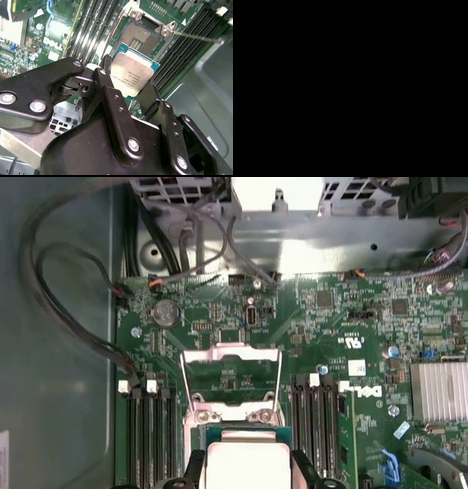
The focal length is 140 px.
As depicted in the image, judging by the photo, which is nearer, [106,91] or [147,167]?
[147,167]

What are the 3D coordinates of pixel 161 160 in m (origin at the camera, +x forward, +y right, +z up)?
(0.072, 0.023, -0.037)

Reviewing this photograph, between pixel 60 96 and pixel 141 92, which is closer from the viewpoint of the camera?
pixel 60 96

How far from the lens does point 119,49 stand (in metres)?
0.140

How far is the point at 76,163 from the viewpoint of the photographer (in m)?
0.051

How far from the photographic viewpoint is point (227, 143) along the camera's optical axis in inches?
5.21

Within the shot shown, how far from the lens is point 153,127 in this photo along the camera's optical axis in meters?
0.094

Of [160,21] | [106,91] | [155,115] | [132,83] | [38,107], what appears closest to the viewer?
[38,107]

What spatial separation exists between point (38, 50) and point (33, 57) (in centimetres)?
1.1

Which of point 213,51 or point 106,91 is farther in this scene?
point 213,51

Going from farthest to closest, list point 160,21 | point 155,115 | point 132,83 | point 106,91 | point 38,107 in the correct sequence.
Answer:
point 160,21, point 132,83, point 155,115, point 106,91, point 38,107

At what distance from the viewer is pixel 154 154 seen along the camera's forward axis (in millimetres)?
73

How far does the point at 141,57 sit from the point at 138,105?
0.132 meters

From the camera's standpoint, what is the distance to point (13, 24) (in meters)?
0.173

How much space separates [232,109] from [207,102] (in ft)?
0.093

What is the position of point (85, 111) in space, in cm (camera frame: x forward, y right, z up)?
(10.3, -2.1, -1.8)

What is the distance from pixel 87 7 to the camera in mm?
167

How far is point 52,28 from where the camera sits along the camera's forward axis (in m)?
0.184

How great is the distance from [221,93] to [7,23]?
0.861ft

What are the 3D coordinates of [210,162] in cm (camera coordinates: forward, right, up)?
(8.6, 5.7, -4.6)

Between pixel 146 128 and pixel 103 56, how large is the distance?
13.9cm

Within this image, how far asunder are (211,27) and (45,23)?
208 millimetres

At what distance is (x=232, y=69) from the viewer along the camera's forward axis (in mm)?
161
